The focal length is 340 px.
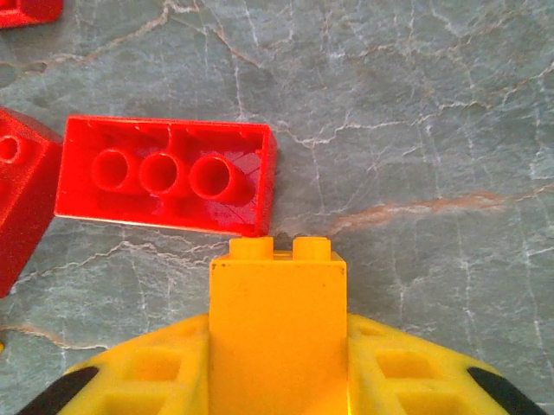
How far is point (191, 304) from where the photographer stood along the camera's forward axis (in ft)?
0.385

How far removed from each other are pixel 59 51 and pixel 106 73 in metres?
0.023

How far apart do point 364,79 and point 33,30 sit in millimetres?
132

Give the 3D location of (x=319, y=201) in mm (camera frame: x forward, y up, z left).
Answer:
(114, 1, -13)

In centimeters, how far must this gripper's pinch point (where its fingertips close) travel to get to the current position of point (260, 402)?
2.1

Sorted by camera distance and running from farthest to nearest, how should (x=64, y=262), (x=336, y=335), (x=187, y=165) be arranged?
(x=64, y=262) > (x=187, y=165) > (x=336, y=335)

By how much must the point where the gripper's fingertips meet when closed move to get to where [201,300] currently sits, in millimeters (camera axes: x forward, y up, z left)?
(23, 2, 28)

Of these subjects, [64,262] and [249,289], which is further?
[64,262]

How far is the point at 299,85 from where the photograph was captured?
0.388ft

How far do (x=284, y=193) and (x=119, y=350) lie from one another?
67 mm

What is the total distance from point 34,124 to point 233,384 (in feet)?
0.372

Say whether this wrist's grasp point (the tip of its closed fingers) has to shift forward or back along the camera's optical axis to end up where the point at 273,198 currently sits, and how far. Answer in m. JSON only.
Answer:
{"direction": "forward", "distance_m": 0.023}

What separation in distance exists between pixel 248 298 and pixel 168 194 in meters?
0.042

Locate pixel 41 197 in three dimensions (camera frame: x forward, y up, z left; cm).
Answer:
(11.6, 0.2, 8.2)

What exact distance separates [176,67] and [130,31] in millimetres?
25

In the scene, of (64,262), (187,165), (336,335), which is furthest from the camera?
(64,262)

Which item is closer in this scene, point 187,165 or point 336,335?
point 336,335

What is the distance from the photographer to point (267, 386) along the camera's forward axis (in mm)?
75

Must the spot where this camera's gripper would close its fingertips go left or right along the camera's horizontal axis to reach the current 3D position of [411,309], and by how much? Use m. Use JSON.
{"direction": "right", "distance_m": 0.042}

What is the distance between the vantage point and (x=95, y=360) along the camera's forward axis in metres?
0.067

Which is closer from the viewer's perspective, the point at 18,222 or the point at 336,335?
the point at 336,335

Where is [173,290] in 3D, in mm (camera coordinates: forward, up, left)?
(119, -30, 38)

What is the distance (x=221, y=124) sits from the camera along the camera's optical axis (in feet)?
0.323

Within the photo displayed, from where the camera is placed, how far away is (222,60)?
123mm

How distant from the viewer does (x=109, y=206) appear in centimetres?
10.5

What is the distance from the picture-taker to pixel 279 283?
7.6 centimetres

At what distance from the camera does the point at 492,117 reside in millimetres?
109
